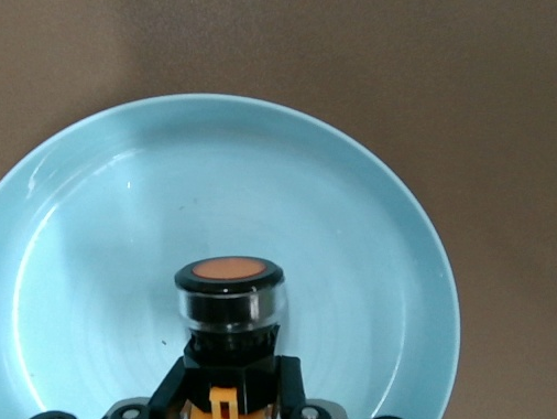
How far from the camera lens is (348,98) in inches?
6.27

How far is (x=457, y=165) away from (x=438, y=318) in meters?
0.06

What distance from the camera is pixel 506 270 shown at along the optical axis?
176 mm

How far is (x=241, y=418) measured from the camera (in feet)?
0.41

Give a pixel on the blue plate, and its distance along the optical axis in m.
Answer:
(369, 218), 0.158 m

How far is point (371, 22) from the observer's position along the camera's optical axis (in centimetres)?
15.6

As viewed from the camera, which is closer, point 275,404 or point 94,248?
point 275,404

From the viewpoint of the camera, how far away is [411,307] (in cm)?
16.5

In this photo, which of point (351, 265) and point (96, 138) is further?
point (351, 265)

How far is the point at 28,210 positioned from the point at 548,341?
0.704 ft

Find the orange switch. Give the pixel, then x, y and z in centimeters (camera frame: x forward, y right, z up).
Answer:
(231, 297), at (12.2, -1.4, -2.5)

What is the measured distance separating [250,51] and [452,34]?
73 mm

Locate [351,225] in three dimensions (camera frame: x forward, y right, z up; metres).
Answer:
(0.160, 0.027, -0.006)

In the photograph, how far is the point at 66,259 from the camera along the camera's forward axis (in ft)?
0.51

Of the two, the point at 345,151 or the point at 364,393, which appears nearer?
the point at 345,151

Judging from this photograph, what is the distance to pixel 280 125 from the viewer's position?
14.5 centimetres

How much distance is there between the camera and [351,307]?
0.550 ft

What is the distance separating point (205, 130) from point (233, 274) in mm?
50

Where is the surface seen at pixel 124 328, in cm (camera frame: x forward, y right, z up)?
(16.2, -6.0, -4.6)
